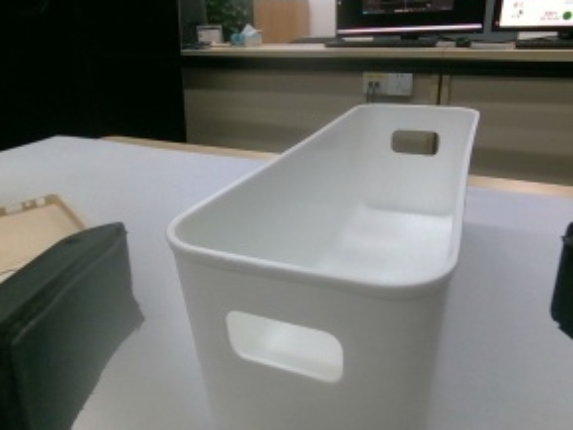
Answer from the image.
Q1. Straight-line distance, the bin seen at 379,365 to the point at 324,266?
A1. ~18cm

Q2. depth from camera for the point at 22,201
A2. ~46cm

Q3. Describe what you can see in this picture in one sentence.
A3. A long white plastic bin with cut-out handles stands on a pale tabletop between two dark gripper fingers, with a beige item at the left and a desk with computer monitors in the background.

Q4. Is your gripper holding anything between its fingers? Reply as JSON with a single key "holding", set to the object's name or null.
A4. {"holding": null}

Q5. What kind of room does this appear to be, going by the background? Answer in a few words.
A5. An office or workroom

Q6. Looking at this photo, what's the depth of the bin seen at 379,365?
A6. ~13cm

